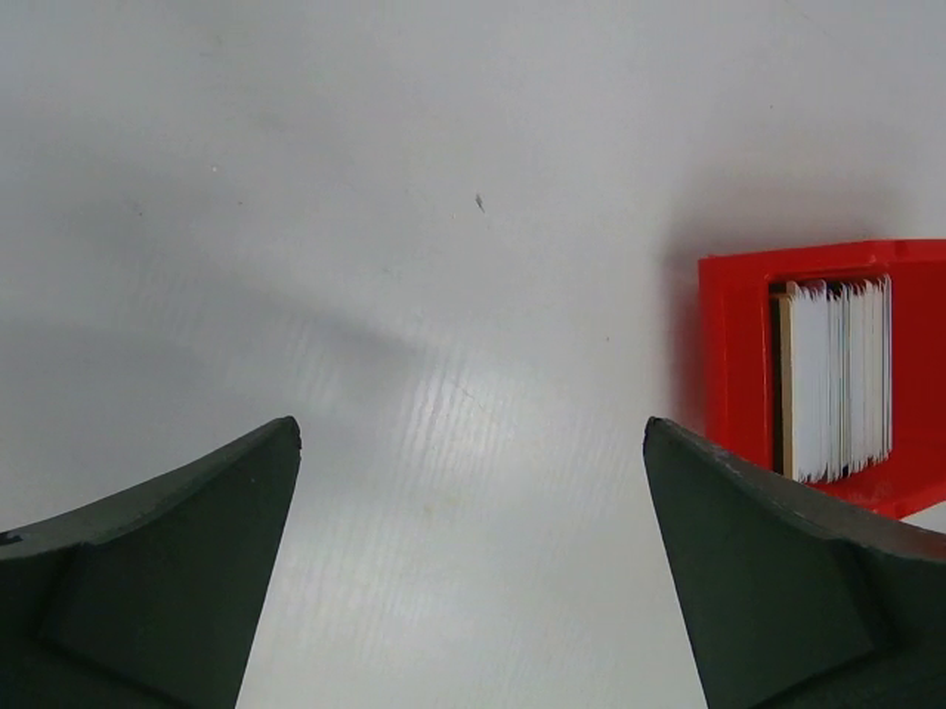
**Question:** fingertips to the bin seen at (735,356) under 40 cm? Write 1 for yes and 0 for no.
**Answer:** 1

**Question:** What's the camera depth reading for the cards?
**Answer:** I'd say 25.2 cm.

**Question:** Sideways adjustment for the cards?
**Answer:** 16.8 cm to the right to line up with the cards.

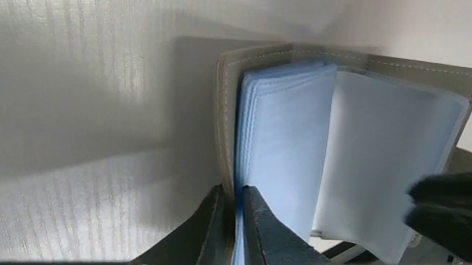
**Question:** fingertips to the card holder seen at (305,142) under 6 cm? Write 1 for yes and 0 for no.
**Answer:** 1

